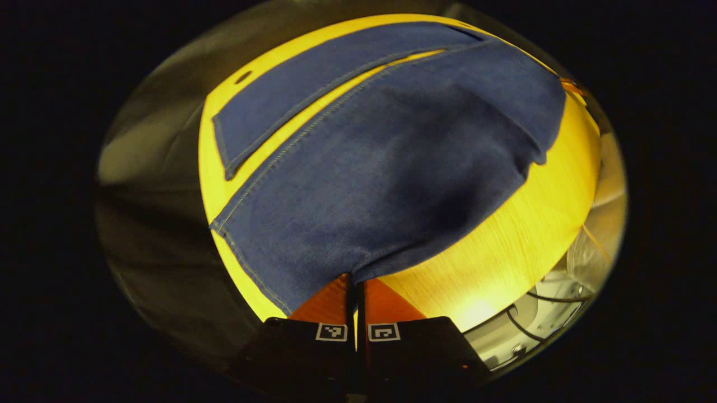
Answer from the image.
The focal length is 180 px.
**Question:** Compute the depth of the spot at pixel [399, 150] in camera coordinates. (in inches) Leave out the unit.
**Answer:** 5

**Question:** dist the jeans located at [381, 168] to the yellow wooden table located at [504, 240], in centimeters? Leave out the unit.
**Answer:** 11

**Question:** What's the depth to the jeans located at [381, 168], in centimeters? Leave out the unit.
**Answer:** 12

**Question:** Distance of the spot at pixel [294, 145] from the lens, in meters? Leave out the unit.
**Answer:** 0.14

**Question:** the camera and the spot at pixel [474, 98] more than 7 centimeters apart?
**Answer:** Yes.

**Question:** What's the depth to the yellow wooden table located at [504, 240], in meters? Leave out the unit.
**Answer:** 0.10

